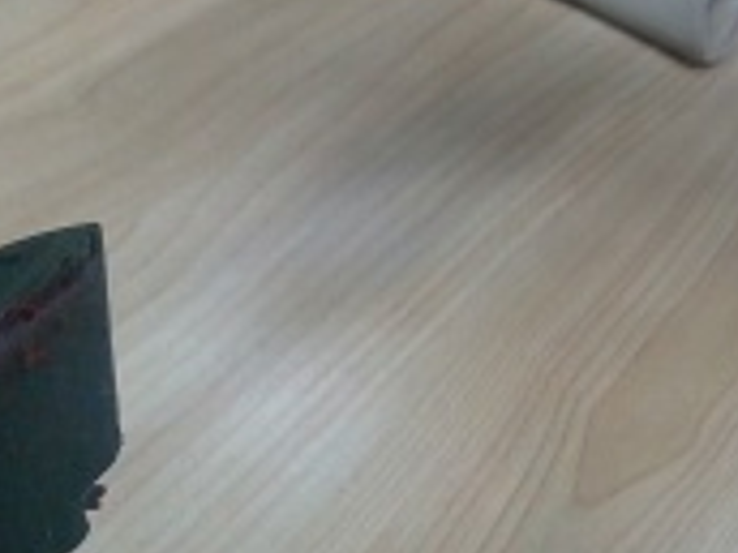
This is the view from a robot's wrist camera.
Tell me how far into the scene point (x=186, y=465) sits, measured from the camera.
8 in
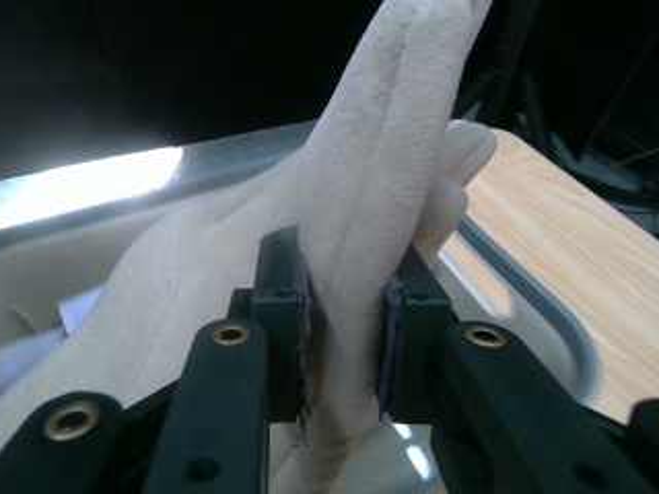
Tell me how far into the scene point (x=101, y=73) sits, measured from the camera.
35 in
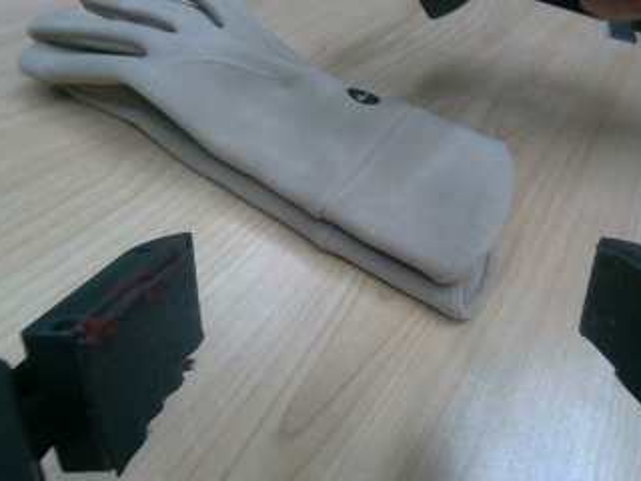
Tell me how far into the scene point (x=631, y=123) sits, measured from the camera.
10 in
